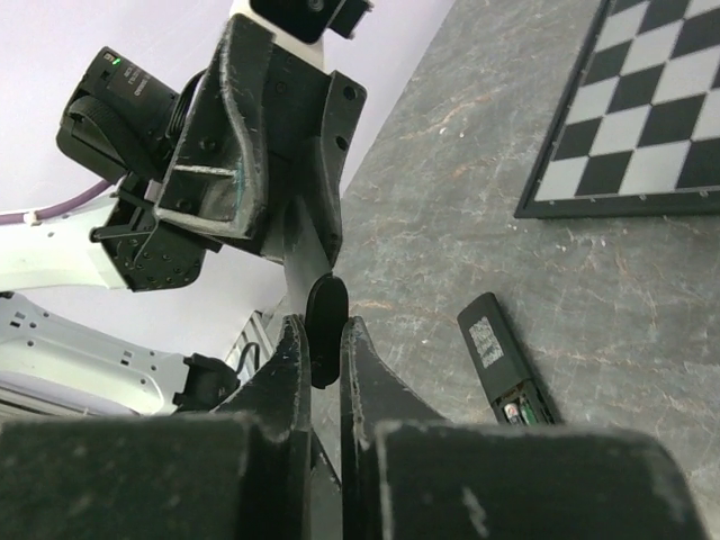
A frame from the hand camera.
(1) which is deeper the point at [313, 425] or the point at [453, 29]
Solution: the point at [453, 29]
(2) How far back from the lens is the point at [570, 322] (mm)? A rough figure will do. Say it as you would aloud.
Solution: three hundred forty-eight millimetres
(3) Is the point at [453, 401] less than 300 millimetres out from the lens?
Solution: no
(4) Camera distance of the point at [387, 163] (mm)? A rough figure will do. Say it as you would aloud.
Solution: six hundred ninety-nine millimetres
(5) Give me the depth of the point at [37, 279]. [mm] A rough figure will do. Say it as you would aloud.
Solution: three hundred sixty-one millimetres
(6) Tell me the distance from the viewpoint to the point at [172, 242]. [mm] A rough figure will do. Say it as you would aloud.
Solution: three hundred twenty-two millimetres
